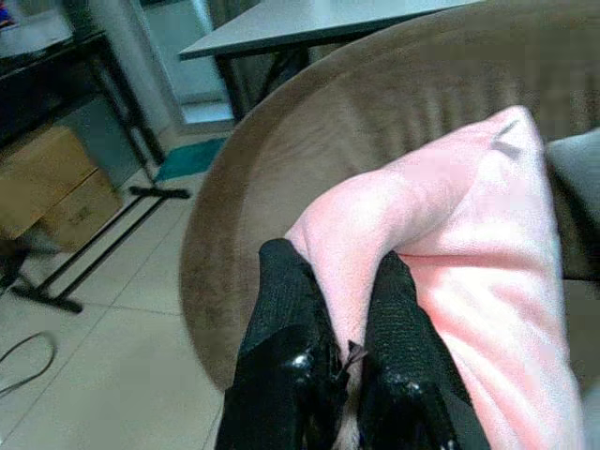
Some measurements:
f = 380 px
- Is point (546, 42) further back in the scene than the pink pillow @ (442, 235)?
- yep
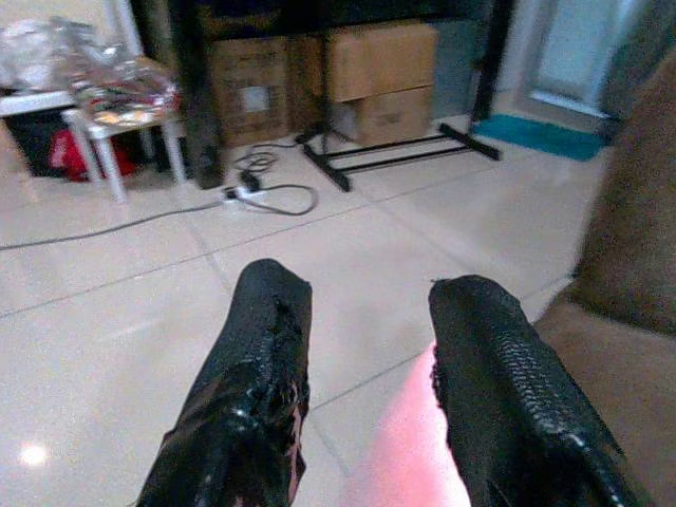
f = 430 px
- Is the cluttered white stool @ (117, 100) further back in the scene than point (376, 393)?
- yep
